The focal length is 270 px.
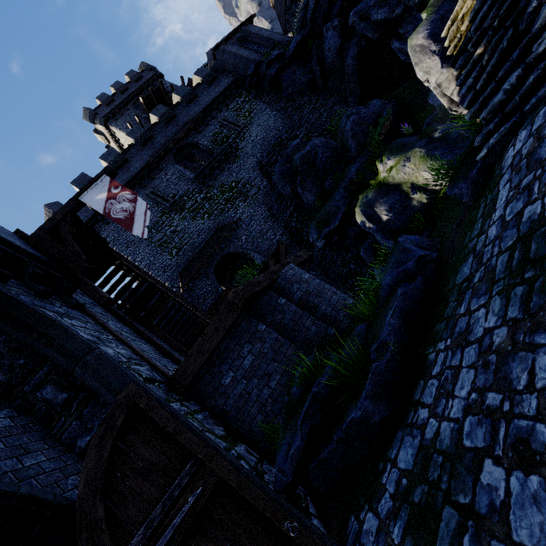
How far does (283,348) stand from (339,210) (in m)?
9.40

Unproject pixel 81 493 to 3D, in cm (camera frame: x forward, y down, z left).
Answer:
(270, 218, 189)

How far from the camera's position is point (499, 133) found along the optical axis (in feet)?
15.6

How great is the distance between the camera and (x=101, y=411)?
13.3 feet

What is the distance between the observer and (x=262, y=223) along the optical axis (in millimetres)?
20000

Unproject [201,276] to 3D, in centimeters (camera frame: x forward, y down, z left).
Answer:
(1859, 26, 485)

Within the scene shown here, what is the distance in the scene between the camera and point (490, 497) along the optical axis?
2152mm

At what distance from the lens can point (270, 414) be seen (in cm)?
609

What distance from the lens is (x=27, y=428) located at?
3.70 meters

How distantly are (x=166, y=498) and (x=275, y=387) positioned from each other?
364 centimetres

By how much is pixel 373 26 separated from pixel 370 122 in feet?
27.1

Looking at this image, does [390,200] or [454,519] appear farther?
[390,200]

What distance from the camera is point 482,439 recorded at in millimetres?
2473

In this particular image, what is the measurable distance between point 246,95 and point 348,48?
30.9 feet

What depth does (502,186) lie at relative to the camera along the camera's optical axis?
4086 millimetres

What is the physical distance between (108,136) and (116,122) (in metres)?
2.65

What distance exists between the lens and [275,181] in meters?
19.0

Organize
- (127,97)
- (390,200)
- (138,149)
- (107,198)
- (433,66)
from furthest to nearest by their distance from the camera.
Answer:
(127,97)
(138,149)
(390,200)
(107,198)
(433,66)

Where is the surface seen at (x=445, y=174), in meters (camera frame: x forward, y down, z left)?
(6.17, -2.23, -3.91)

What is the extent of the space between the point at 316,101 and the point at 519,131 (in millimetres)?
23487

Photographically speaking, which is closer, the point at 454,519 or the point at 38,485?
the point at 454,519

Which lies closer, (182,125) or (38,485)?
(38,485)

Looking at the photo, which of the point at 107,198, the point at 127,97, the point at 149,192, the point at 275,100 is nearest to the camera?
the point at 107,198
